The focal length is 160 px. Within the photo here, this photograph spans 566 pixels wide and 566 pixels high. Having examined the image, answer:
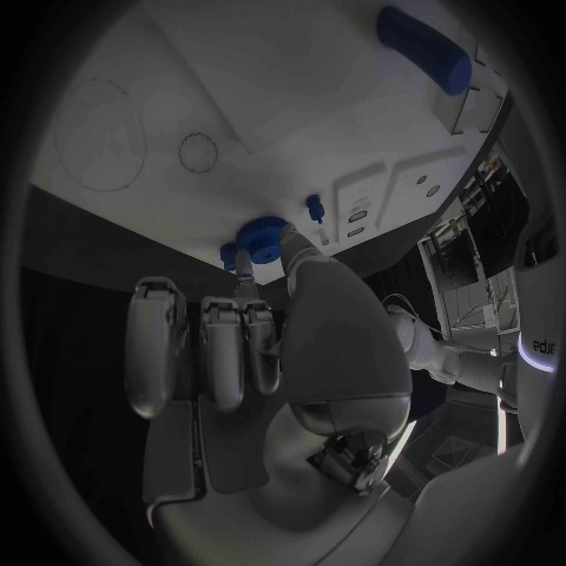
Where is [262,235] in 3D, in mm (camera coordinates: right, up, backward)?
(-16, 36, -145)

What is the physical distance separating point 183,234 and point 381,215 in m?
0.237

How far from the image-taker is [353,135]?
84 millimetres

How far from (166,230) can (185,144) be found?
72 millimetres

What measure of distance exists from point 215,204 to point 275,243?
0.212 ft

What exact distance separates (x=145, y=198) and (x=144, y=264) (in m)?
0.097

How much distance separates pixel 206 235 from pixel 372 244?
0.306m

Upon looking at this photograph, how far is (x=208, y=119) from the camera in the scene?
60 mm

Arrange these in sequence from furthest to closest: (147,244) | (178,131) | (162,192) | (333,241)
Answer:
(333,241), (147,244), (162,192), (178,131)

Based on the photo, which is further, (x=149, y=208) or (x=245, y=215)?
(x=245, y=215)

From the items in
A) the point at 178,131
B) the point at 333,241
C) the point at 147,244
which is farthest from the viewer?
the point at 333,241

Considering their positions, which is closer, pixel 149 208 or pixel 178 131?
pixel 178 131

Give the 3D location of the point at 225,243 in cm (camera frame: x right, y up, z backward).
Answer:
(-5.7, 3.4, -16.2)

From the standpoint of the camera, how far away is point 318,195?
0.444 feet

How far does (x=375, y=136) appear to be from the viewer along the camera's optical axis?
0.085 m

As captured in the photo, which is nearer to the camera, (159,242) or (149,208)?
(149,208)

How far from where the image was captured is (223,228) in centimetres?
14.0

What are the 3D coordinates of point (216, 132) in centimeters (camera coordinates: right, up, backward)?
(-3.4, 6.5, -6.7)

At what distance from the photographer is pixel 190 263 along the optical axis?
0.589 feet

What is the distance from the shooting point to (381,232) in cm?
24.6

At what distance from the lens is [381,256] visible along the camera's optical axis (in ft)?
1.308

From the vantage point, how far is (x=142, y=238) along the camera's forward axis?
11.4cm

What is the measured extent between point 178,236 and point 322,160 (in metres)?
0.134
